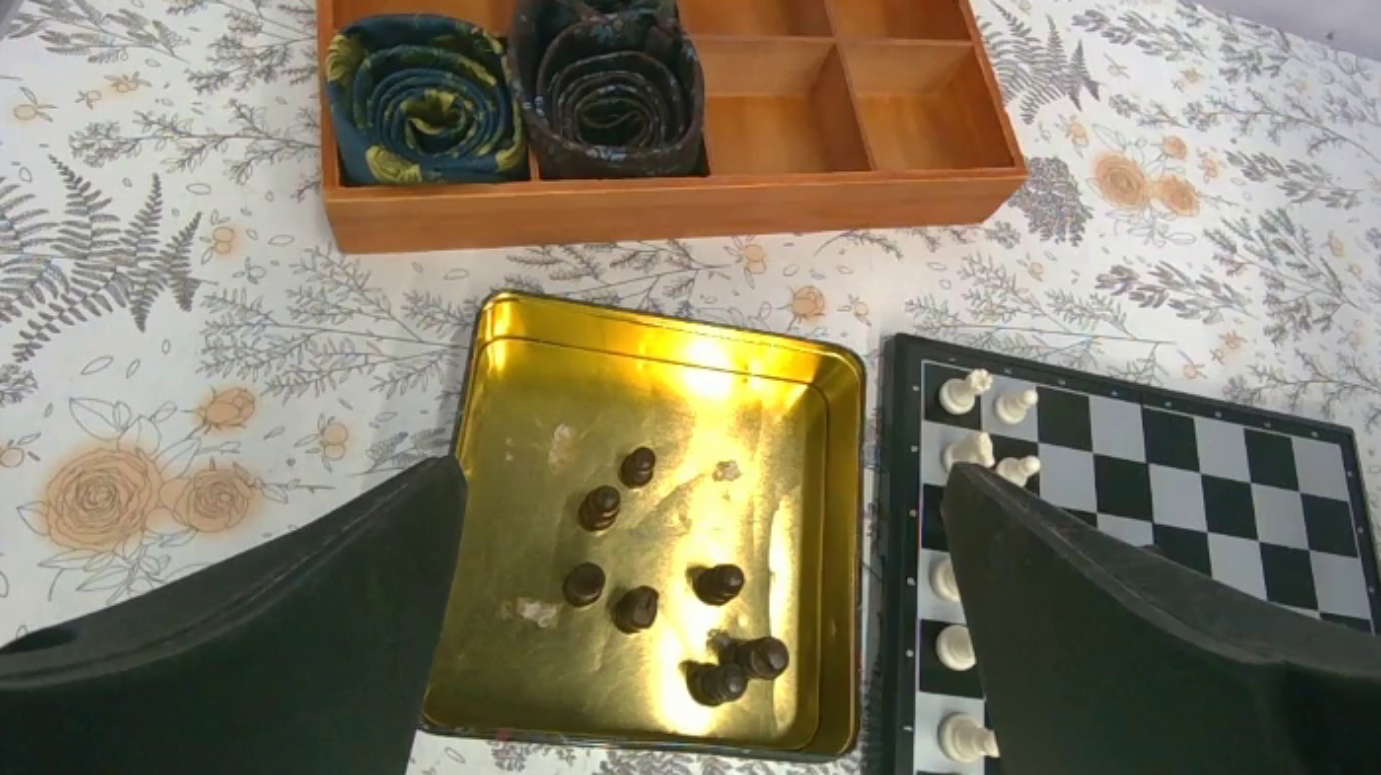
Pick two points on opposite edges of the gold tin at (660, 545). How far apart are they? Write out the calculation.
True span ≈ 17.8 cm
Endpoints: (637, 745), (687, 320)
Span in pixels = sqrt((687 - 637)^2 + (745 - 320)^2) = 428 px
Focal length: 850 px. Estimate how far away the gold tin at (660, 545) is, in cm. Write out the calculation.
Depth = focal length * true span / span in pixels = 850 * 17.8 / 428 = 35.4 cm
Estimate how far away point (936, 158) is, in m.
0.49
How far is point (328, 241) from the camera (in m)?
0.39
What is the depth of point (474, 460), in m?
0.37
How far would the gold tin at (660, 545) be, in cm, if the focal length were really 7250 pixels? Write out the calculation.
Depth = focal length * true span / span in pixels = 7250 * 17.8 / 428 = 301.5 cm
